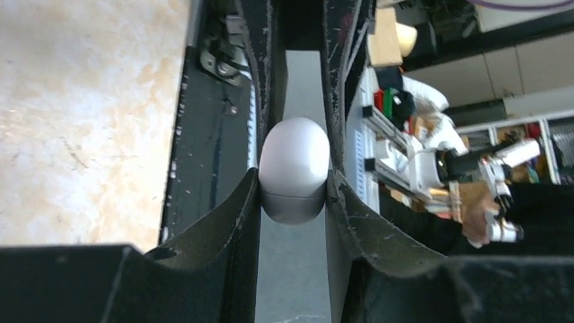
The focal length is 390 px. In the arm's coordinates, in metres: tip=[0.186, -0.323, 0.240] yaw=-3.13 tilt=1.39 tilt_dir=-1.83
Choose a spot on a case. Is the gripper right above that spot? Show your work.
Case: pixel (294, 170)
Where the gripper would land: (20, 225)
Error right in the image: about -0.021 m (measured parallel to the ground, though from here the point appears right of the landing spot)
Error up in the image: about -0.004 m
Image right, in the arm's axes = (cos(yaw), sin(yaw)) = (cos(-3.13), sin(-3.13)) = (-1.000, -0.012)
Image up, in the arm's axes = (-sin(yaw), cos(yaw)) = (0.012, -1.000)
Move = error right * image right + error up * image up = -0.021 * (-1.000, -0.012) + (-0.004) * (0.012, -1.000) = (0.021, 0.004) m
New position = tip + move = (0.186, -0.323) + (0.021, 0.004) = (0.207, -0.319) m
Length of the move = sqrt(0.021^2 + 0.004^2) = 0.021 m
Lined up (within 0.02 m)? 0.021 >= 0.02, so no
